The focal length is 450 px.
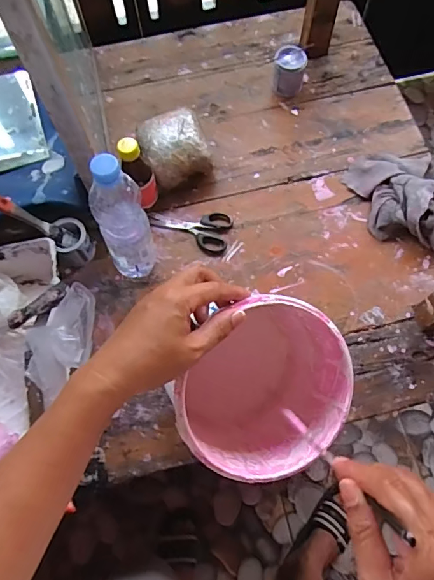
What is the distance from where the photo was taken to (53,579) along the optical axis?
120.0 centimetres

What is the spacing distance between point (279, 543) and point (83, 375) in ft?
3.553

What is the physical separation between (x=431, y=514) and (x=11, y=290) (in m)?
0.587

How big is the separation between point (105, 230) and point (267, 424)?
32.8 cm

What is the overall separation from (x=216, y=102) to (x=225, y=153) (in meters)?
0.113

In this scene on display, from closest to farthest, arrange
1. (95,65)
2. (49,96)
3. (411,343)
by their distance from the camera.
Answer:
(49,96), (411,343), (95,65)

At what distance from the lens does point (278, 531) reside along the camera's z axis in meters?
1.202

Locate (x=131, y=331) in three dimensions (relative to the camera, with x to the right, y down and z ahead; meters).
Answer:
(-0.069, 0.033, 0.360)

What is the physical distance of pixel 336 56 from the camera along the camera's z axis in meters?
0.858

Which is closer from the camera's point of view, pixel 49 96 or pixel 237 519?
pixel 49 96

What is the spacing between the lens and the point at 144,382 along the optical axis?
1.156 feet

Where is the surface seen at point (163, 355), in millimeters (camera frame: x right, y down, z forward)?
(-43, 52, 353)

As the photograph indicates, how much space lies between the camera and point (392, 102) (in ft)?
2.657

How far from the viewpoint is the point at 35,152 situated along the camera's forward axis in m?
0.727

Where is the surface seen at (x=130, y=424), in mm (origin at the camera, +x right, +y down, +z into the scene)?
(-121, 188, 626)

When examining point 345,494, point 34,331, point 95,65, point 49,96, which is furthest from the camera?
point 95,65

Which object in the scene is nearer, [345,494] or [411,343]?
[345,494]

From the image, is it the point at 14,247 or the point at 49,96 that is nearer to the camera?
the point at 49,96

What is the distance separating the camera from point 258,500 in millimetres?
1237

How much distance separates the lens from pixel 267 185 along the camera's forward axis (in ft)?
2.503

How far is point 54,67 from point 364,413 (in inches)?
22.43

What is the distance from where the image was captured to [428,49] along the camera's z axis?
1883mm

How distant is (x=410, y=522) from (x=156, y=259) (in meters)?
0.513
